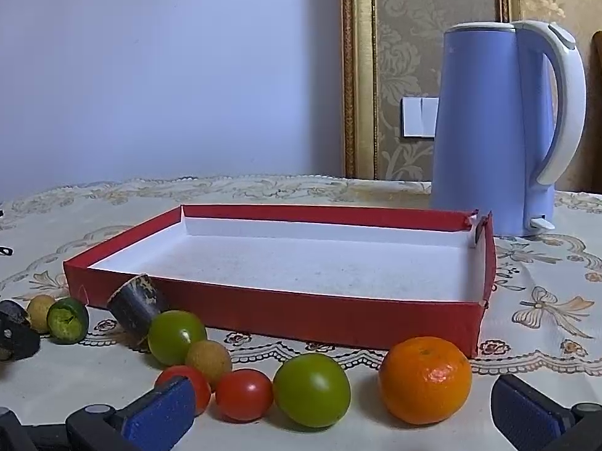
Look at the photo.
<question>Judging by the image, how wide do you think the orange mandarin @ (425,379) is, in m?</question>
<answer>Maybe 0.043 m.</answer>
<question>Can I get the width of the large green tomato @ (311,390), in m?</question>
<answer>Somewhere near 0.034 m.</answer>
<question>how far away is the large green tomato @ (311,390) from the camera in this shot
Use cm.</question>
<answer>Close to 19.5 cm.</answer>
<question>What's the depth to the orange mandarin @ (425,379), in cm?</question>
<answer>19.4 cm, roughly.</answer>
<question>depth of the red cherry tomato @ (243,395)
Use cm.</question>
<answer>It's 20.3 cm away.</answer>
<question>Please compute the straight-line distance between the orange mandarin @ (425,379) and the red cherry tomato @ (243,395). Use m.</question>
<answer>I'd say 0.082 m.</answer>
